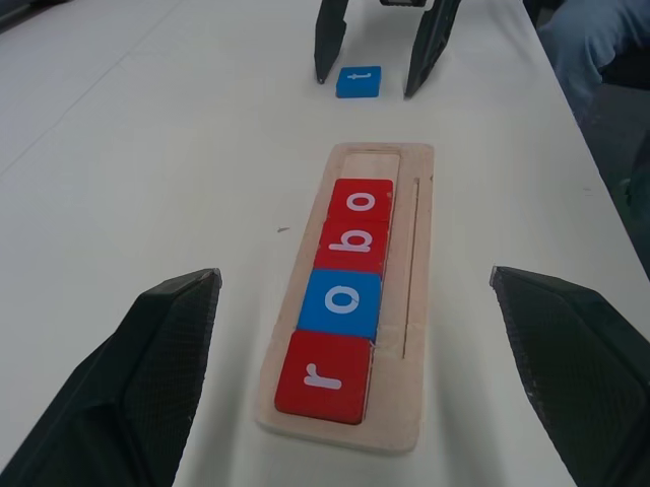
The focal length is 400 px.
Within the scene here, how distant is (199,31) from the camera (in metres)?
0.392

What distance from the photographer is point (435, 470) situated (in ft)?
0.413

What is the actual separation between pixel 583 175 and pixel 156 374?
0.225 m

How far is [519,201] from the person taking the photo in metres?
0.199

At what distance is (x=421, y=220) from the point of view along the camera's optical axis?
6.84 inches

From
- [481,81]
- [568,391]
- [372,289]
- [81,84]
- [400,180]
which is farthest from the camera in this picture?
[81,84]

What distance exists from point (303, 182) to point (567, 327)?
0.543 ft

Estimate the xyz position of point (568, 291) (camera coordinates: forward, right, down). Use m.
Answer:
(0.077, 0.047, 0.009)

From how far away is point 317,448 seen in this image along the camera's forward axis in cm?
13.1

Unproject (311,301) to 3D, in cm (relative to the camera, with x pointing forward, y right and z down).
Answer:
(14.2, -0.5, 2.0)

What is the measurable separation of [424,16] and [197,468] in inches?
11.08

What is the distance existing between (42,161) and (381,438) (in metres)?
0.282

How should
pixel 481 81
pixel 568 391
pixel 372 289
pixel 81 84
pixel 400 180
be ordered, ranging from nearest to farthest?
1. pixel 568 391
2. pixel 372 289
3. pixel 400 180
4. pixel 481 81
5. pixel 81 84

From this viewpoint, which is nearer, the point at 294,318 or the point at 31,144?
the point at 294,318

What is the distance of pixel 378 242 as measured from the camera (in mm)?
156

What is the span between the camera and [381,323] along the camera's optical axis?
0.141 meters

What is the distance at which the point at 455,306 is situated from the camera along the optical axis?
6.34 inches

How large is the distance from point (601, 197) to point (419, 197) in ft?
0.313

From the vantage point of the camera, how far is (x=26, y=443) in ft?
0.183

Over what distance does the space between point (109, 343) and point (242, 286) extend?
4.49 inches

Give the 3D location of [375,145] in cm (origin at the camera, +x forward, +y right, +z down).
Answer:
(21.9, 2.8, -5.4)

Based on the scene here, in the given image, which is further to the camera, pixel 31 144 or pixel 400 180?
pixel 31 144

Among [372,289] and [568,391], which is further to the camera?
[372,289]
